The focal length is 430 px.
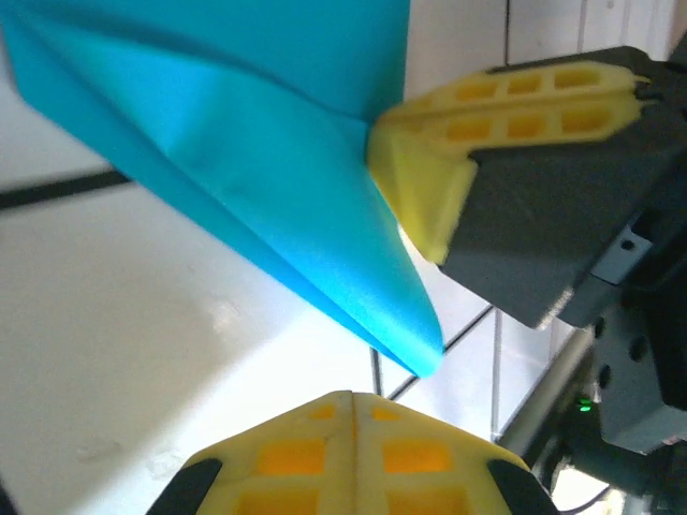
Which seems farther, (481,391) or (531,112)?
(481,391)

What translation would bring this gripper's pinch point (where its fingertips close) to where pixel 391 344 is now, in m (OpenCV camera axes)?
(0.014, -0.008, 0.036)

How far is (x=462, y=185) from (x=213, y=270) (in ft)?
0.20

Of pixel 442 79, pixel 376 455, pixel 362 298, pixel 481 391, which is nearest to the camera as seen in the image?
pixel 376 455

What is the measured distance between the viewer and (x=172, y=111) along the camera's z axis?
0.08 meters

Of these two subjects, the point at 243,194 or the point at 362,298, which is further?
the point at 362,298

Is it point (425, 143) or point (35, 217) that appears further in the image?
point (425, 143)

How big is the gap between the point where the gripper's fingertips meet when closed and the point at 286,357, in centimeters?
3.1

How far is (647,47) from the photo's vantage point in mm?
370

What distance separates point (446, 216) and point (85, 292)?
0.08 metres

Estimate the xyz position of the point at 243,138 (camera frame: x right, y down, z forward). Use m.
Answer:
(-0.020, -0.025, 0.086)

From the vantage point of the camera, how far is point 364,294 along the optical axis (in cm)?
11.5

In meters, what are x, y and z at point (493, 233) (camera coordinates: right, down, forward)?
(0.036, -0.006, 0.101)

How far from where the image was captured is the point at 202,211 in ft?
0.29

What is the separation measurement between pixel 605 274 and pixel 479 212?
3.7cm

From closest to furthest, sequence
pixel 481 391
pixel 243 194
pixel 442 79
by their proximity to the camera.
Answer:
pixel 243 194
pixel 442 79
pixel 481 391

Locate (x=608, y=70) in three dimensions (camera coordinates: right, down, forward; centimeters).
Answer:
(6.7, -4.8, 10.5)

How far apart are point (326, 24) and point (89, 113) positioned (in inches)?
2.45

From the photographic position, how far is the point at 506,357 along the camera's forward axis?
249 millimetres

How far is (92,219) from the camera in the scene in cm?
7.6

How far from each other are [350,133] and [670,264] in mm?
84

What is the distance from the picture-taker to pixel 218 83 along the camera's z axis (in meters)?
0.08

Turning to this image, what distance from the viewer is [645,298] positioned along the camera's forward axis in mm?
105

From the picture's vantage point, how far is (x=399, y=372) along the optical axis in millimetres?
164

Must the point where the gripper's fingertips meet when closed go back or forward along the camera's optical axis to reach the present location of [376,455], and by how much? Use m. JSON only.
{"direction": "back", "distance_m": 0.028}

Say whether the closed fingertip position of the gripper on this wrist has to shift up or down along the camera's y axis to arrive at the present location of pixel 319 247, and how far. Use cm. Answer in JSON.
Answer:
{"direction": "up", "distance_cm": 3.7}
